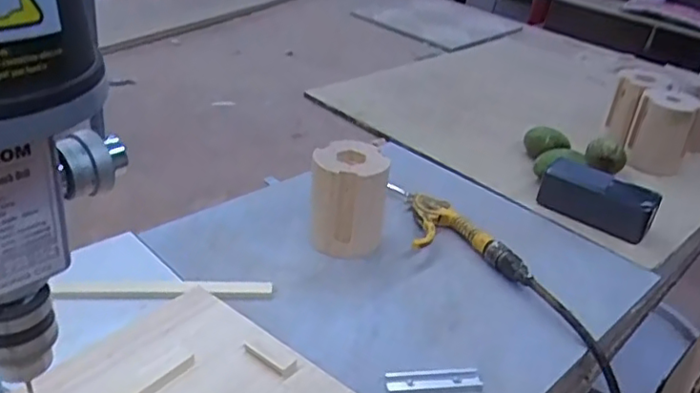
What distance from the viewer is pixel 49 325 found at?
273 millimetres

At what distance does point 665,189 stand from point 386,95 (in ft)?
1.48

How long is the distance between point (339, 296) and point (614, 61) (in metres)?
0.91

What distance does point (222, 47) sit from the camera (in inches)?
48.70

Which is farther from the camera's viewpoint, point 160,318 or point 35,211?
point 160,318

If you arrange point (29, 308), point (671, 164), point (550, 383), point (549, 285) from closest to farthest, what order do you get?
point (29, 308) < point (550, 383) < point (549, 285) < point (671, 164)

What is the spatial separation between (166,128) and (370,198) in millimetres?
429

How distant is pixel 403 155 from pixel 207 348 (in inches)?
18.12

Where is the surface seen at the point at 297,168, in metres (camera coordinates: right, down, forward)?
(-0.071, -0.038, 0.809)

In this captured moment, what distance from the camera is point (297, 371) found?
1.483 ft

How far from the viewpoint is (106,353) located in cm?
45.3

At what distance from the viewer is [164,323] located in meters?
0.49

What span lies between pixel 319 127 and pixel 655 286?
487 mm

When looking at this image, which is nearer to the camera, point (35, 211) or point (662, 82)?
point (35, 211)

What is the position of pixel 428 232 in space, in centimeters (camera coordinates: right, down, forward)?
(8.5, 3.9, 65.4)

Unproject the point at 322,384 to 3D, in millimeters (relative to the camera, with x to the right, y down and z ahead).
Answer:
(-20, 139, 445)

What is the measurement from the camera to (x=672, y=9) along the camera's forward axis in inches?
71.04

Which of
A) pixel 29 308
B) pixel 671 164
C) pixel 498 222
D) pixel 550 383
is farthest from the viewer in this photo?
pixel 671 164

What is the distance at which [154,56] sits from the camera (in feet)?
3.59

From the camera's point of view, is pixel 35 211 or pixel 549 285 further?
pixel 549 285

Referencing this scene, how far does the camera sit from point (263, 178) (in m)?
0.79

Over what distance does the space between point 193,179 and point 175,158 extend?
5.2 cm

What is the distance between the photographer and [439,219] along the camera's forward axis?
2.251ft
